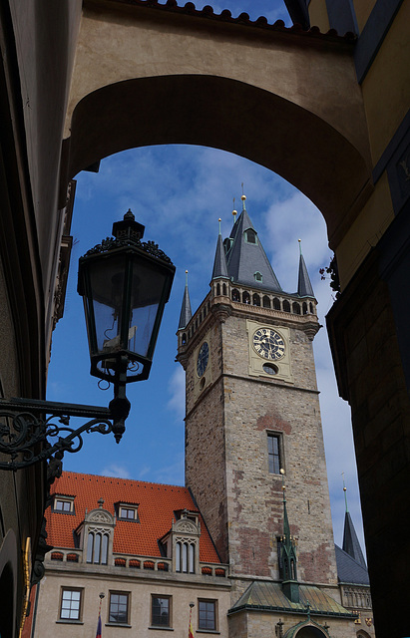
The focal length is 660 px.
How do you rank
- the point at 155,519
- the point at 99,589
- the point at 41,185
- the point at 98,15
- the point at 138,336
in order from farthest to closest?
the point at 155,519
the point at 99,589
the point at 98,15
the point at 41,185
the point at 138,336

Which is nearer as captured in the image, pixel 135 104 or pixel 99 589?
pixel 135 104

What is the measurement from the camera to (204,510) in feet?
107

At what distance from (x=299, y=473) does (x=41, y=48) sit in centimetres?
3055

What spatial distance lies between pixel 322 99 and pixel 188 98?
141 cm

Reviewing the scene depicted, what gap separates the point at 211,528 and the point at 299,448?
19.5 feet

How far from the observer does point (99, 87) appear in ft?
20.5

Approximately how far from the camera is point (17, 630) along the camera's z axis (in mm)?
7965

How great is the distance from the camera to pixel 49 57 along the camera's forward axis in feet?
14.1

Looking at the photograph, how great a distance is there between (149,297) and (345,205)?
4.18 metres

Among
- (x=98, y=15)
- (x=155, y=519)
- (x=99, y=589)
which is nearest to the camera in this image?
(x=98, y=15)

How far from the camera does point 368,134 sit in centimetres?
670

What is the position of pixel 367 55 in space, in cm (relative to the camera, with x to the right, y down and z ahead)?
(169, -273, 685)

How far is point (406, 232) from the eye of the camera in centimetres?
544

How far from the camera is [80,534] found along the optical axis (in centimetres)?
2806

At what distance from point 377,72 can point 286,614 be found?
25.6 metres

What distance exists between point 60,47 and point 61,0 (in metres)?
0.48

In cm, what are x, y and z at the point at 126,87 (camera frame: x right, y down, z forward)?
(-77, -227, 646)

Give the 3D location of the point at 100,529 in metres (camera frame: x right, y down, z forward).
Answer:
(-4.42, 8.91, 27.91)

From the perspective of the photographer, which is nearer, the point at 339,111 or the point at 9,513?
the point at 9,513

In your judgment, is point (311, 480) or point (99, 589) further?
point (311, 480)

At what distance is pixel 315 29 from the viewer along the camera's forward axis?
714 cm

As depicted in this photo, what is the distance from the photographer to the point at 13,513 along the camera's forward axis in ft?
16.8
